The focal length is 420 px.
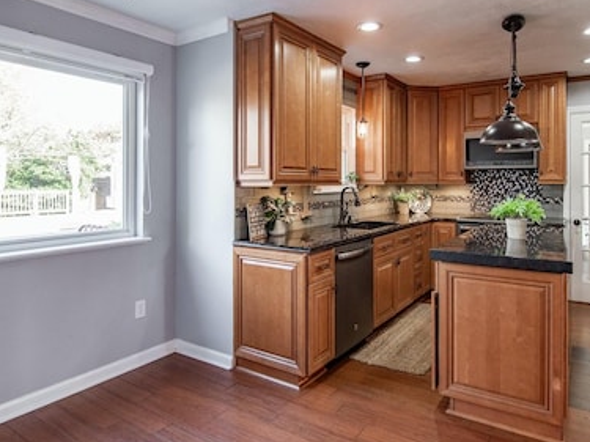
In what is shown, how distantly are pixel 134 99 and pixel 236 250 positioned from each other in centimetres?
135

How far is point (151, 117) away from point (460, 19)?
234 cm

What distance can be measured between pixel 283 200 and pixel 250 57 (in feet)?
3.65

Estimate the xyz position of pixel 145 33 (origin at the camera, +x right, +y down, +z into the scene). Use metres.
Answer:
(-1.09, -1.38, 3.05)

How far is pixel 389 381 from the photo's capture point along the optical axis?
290 centimetres

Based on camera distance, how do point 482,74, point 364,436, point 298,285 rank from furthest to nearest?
1. point 482,74
2. point 298,285
3. point 364,436

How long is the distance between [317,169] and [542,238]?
1660mm

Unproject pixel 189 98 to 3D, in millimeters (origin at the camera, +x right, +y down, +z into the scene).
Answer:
(-799, -952, 3215)

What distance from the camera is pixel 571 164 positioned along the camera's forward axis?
4.34 metres

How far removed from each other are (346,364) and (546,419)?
1.37 meters

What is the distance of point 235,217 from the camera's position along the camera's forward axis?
10.0 feet

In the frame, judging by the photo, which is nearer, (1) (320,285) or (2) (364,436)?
(2) (364,436)

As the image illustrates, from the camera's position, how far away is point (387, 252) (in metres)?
3.79

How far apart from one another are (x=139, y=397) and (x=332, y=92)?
8.46 ft

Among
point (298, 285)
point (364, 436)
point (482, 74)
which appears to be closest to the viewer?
point (364, 436)

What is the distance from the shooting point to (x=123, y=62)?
2.91 meters

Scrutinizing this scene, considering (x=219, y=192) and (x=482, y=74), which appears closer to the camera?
(x=219, y=192)

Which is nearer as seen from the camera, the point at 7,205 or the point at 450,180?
the point at 7,205

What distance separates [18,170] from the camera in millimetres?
2638

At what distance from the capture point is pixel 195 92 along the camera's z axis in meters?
3.17

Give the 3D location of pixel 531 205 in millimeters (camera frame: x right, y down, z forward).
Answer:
(1486, -104, 2547)

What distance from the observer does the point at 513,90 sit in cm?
280

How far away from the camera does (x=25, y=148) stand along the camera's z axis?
2.66 m
